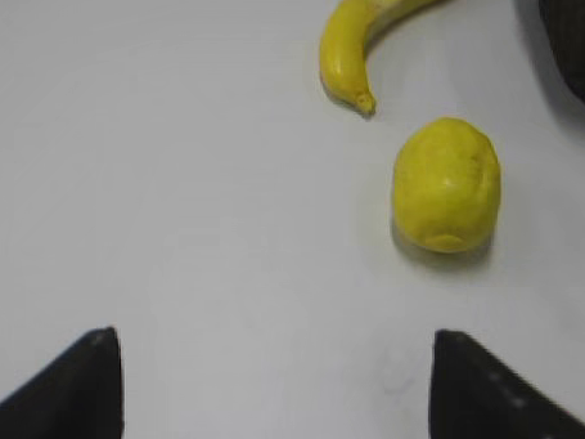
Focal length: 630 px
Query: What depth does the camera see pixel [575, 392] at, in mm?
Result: The camera is 354 millimeters from pixel [575, 392].
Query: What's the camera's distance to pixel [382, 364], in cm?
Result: Roughly 36.7 centimeters from the viewpoint.
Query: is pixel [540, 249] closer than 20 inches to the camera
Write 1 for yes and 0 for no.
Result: 1
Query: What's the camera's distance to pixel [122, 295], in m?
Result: The camera is 0.403 meters from pixel [122, 295].
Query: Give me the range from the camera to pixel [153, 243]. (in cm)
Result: Its depth is about 42.7 centimeters.
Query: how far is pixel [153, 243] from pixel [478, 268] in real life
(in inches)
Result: My estimate is 8.4 inches.
